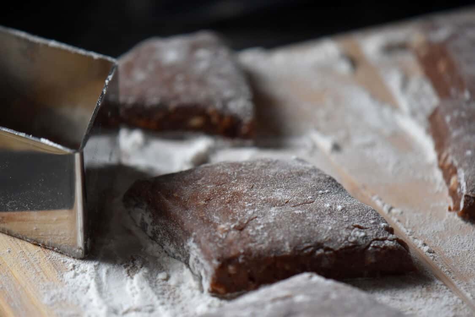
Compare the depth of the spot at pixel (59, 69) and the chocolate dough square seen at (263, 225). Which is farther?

spot at pixel (59, 69)

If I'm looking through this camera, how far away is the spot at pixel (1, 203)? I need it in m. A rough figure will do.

0.21

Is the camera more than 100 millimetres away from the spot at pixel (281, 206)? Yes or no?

yes

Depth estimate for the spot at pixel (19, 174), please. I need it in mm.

200

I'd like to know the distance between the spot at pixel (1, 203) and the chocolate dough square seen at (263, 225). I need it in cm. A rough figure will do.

6

